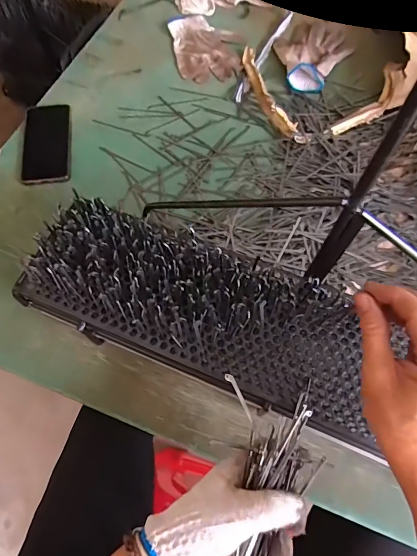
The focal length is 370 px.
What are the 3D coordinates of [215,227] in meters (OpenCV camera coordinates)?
(0.010, -0.073, 0.541)

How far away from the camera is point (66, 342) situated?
47.6 centimetres

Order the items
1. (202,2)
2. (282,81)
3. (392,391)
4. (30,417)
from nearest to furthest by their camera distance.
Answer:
(392,391)
(282,81)
(202,2)
(30,417)

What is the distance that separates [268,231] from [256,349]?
0.697 feet

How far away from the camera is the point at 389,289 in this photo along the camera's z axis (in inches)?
10.50

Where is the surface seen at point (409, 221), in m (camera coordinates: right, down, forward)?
(0.300, -0.084, 0.554)

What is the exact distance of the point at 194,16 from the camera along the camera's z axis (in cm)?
75.2

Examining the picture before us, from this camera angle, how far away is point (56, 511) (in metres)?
0.476

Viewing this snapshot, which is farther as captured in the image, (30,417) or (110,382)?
(30,417)

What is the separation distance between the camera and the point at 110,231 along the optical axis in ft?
1.325

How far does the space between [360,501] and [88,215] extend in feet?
1.419

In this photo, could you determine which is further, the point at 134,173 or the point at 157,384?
the point at 134,173

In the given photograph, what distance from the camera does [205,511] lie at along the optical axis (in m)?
0.284

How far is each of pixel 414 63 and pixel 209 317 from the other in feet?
1.928

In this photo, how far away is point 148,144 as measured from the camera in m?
0.622

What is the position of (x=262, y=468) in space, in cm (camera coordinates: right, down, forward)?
(4.4, 15.5, 30.3)

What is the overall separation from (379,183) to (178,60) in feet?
1.446

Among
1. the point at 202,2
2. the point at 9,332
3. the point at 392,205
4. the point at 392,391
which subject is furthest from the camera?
the point at 202,2

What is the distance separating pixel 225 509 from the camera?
0.925ft

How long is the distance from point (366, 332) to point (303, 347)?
0.120m

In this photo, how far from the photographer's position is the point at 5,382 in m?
1.019

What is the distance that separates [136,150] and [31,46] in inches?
38.28

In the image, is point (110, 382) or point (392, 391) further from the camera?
point (110, 382)
